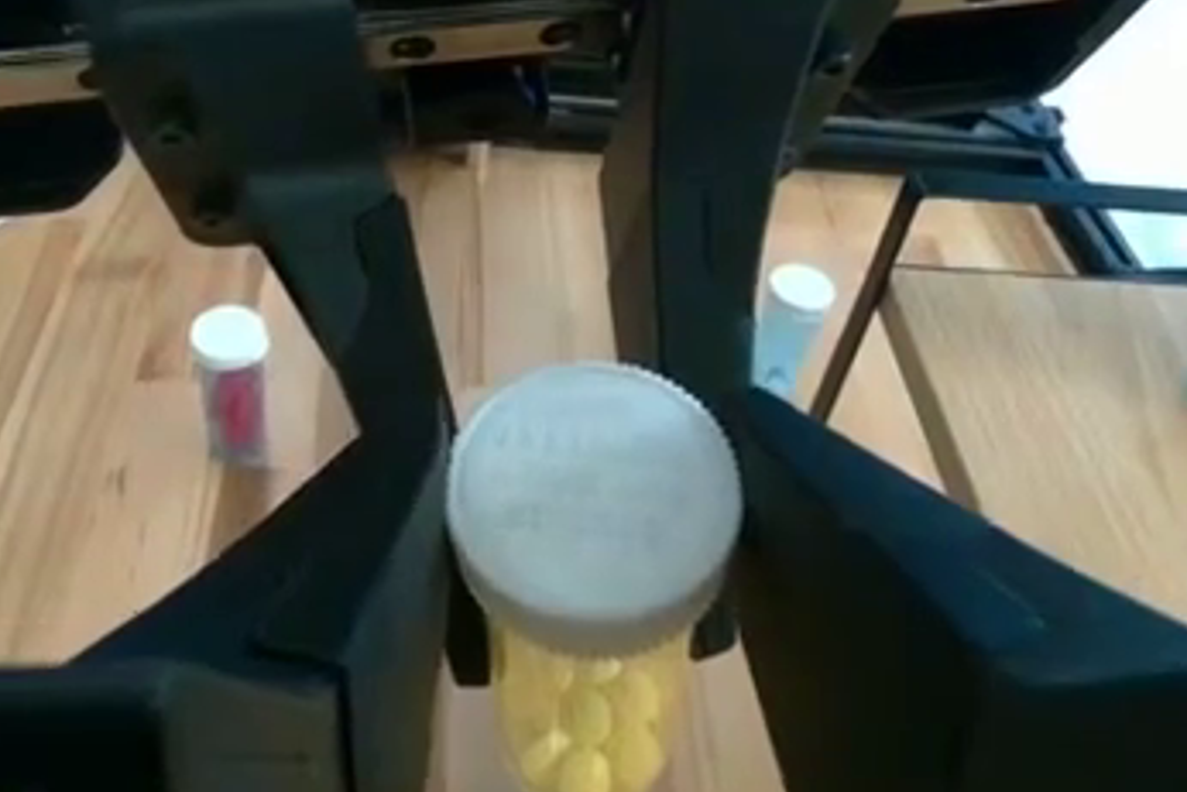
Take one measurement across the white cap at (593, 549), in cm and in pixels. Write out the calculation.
Real size ≈ 2.4 cm
Opposite edges: (593, 365), (593, 653)
Size in the image = 653 − 365 = 288 px
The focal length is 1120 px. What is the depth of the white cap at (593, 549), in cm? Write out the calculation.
Distance = focal length × real size / size in the image = 1120 × 2.4 / 288 = 9.3 cm
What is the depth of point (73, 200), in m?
0.167
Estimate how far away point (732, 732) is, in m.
0.369
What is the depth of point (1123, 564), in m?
0.253
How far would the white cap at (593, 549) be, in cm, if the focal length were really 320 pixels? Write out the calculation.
Distance = focal length × real size / size in the image = 320 × 2.4 / 288 = 2.7 cm
